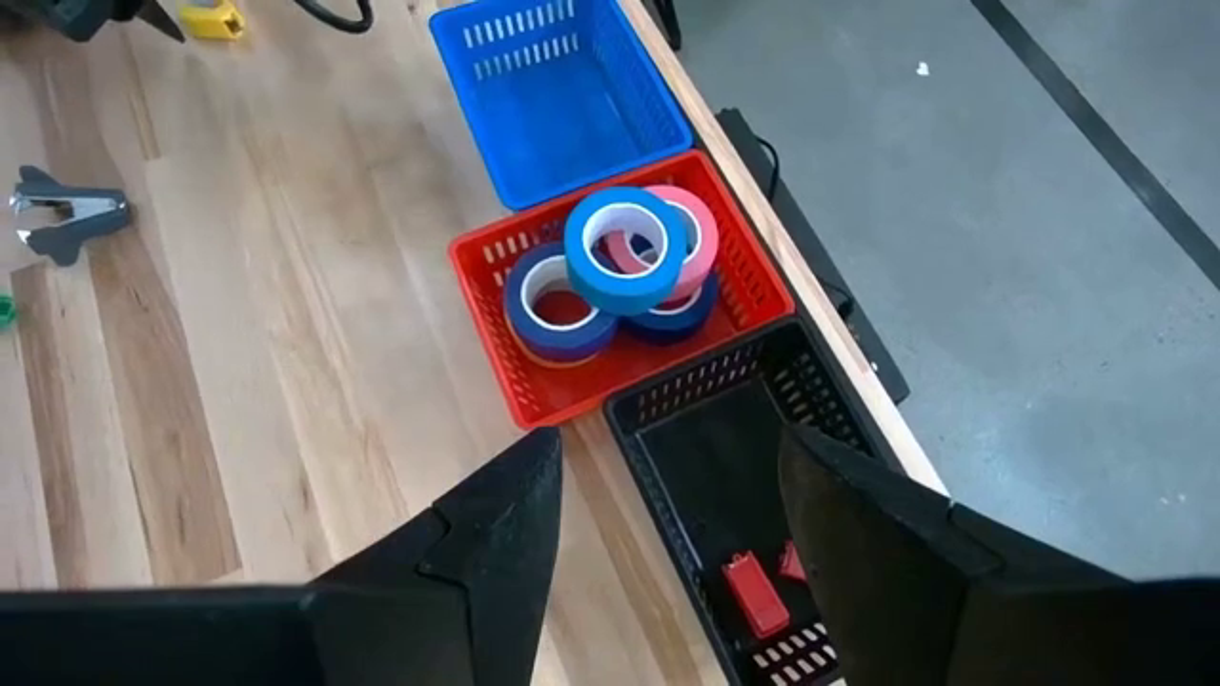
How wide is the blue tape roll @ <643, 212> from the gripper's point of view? 2.4 in
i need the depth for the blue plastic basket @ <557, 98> 16.7 in
